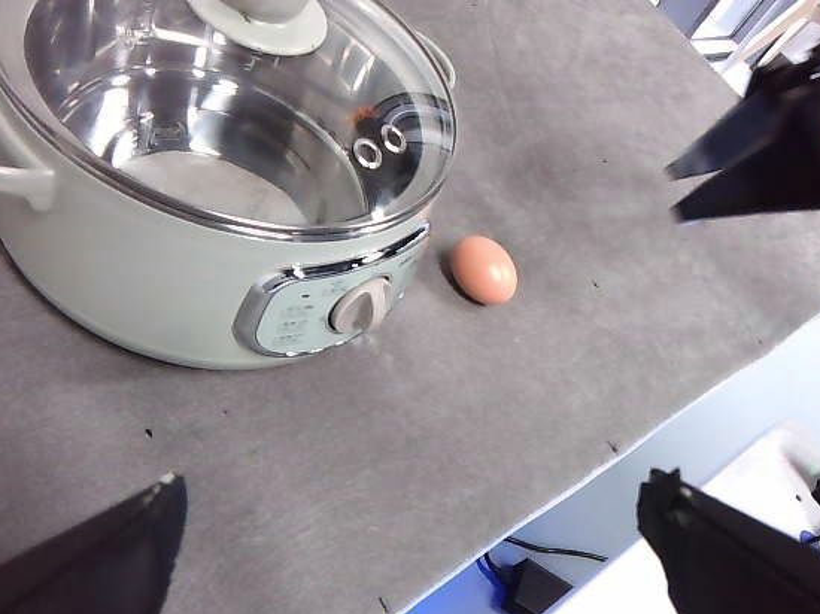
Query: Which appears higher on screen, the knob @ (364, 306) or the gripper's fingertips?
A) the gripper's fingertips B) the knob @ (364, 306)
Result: B
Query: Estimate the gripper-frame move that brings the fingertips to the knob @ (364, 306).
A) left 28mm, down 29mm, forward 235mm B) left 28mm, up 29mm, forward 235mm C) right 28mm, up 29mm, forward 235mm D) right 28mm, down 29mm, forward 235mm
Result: A
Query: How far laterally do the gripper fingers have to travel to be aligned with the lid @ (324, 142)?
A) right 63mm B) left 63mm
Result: B
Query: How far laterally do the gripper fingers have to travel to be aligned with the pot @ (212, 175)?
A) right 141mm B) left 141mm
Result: B
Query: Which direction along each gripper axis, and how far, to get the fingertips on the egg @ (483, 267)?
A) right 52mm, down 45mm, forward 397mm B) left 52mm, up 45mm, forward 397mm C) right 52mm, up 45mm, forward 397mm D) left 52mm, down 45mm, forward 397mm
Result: A
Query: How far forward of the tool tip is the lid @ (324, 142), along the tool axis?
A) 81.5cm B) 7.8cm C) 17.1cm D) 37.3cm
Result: D
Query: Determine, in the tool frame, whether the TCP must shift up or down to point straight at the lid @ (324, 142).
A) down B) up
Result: B
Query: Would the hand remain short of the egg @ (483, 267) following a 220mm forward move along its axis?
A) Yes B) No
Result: A
